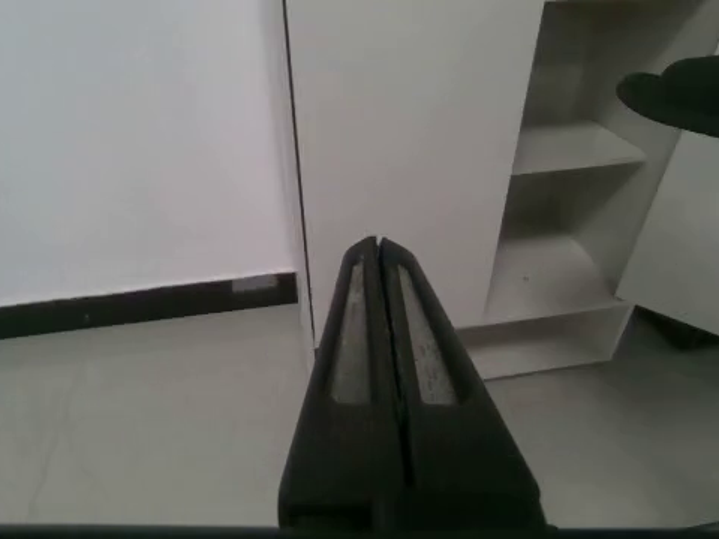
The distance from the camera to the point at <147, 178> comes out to 63 cm.
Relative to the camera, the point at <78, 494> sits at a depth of 55 cm.
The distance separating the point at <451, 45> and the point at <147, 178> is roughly 43 cm.
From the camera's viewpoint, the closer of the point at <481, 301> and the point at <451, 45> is the point at <451, 45>.
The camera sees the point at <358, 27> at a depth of 38 cm.
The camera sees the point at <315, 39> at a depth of 38 cm.
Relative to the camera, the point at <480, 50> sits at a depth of 41 cm.
